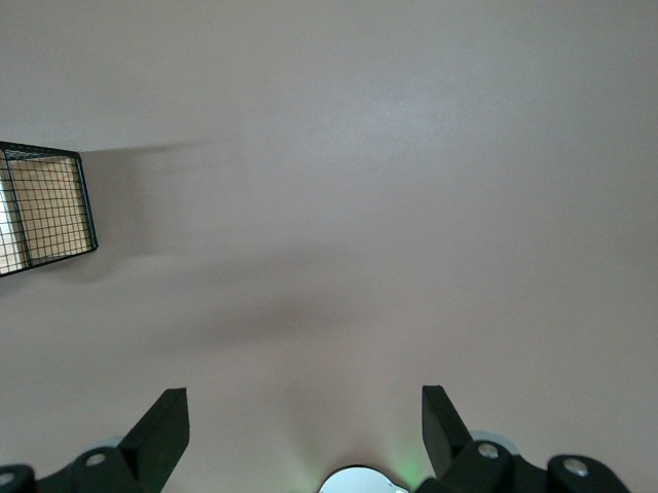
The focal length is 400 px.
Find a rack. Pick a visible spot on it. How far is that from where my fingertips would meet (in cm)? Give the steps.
Where the fingertips would meet: pixel (305, 392), depth ≈ 16.4 cm
Rack: pixel (41, 211), depth ≈ 57.5 cm
Forward = object depth - fingertip depth = 57.5 - 16.4 = 41.1 cm
Right of the fingertips ≈ -41.2 cm
Down from the fingertips ≈ -11.4 cm
Total distance = √(forward² + right² + down²) = √(41.1² + (-41.2)² + (-11.4)²) = 59.3 cm
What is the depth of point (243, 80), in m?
0.603
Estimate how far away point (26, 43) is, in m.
0.597
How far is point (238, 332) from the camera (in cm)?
67.1
